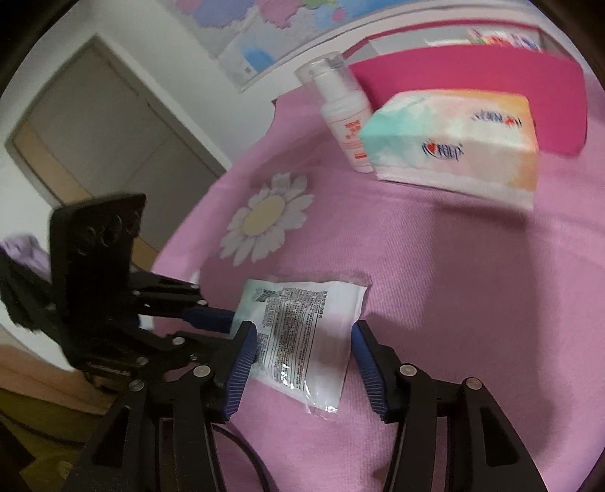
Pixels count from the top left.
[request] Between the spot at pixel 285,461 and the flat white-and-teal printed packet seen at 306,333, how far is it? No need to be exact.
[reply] Approximately 8 cm
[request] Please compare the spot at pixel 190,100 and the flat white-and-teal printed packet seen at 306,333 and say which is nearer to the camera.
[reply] The flat white-and-teal printed packet seen at 306,333
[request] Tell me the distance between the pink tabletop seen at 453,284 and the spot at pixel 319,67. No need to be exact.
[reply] Approximately 18 cm
